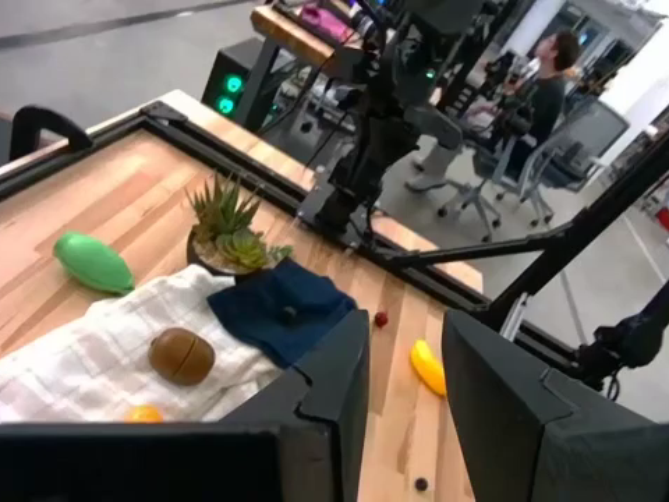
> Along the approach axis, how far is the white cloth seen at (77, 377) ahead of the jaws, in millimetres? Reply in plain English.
Depth-wise, along the approach, the white cloth seen at (77, 377) lies in front of the fingers by 256 millimetres.
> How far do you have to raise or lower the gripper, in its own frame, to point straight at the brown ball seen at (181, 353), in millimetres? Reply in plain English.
For the arm to point straight at the brown ball seen at (181, 353), its up/down shift in the gripper frame is 198 millimetres down.
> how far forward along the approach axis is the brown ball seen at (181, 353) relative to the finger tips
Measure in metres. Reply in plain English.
Counting only the direction the gripper points, the brown ball seen at (181, 353) is ahead of the jaw tips by 0.304 metres.
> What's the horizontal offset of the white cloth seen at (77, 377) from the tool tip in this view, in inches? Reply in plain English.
The side offset from the fingertips to the white cloth seen at (77, 377) works out to 11.3 inches to the left.
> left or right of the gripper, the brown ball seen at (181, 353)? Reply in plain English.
To center on the brown ball seen at (181, 353), the arm must translate left.
